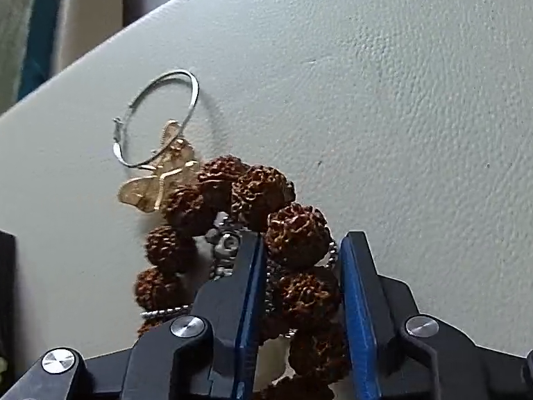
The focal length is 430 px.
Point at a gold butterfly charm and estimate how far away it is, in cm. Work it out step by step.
Position in the image: (175, 169)
Edges: (139, 209), (188, 141)
Size in pixels = sqrt((188 - 139)**2 + (209 - 141)**2) = 84 px
True size ~ 3.6 cm
Depth = focal length * true size / size in pixels = 430 * 3.6 / 84 = 18.4 cm
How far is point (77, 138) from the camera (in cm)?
20.8
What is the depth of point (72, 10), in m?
0.633
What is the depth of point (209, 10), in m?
0.206
